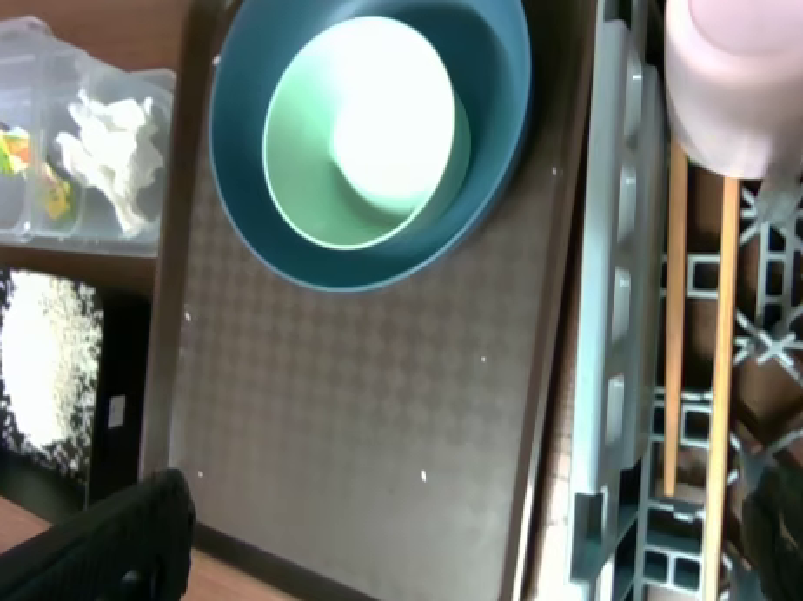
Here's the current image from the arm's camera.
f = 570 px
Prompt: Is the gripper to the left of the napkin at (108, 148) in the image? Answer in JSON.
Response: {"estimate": false}

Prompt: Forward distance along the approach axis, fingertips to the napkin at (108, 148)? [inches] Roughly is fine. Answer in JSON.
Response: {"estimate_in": 14}

